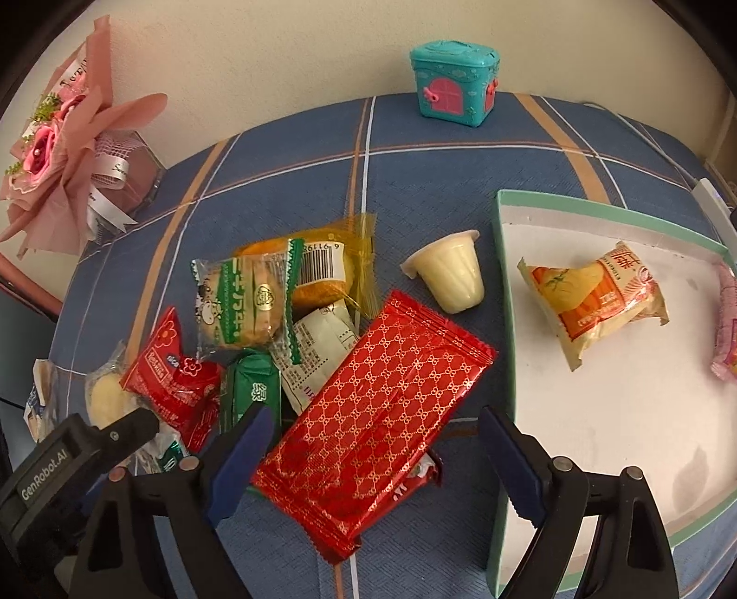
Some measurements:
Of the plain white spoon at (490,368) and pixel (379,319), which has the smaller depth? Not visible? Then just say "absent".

absent

Find the tray. Give the pixel, then the depth in mm. Not visible? Then just say "absent".

(538,415), 123 millimeters

Okay, the large red foil packet at (378,415) versus pixel (296,333): which one's closer to the camera? Not visible? Then just say "absent".

The large red foil packet at (378,415).

Compute the norm of the vector from pixel (295,315) to pixel (163,238).

242 millimeters.

